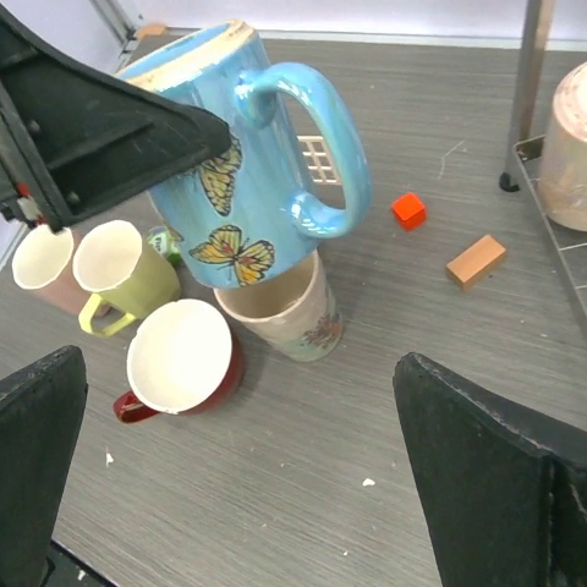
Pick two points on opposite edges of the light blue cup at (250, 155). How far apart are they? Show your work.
True size ≈ 12.3 cm
Edge pixels: (189, 35), (302, 259)
Size in the image = √((302 − 189)² + (259 − 35)²) = 251 px
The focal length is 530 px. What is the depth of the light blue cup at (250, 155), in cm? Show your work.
Distance = focal length × true size / size in the image = 530 × 12.3 / 251 = 26.0 cm
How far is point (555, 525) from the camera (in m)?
0.07
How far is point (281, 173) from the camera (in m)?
0.26
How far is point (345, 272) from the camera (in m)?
0.57
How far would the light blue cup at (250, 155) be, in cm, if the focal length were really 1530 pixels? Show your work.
Distance = focal length × true size / size in the image = 1530 × 12.3 / 251 = 75.0 cm
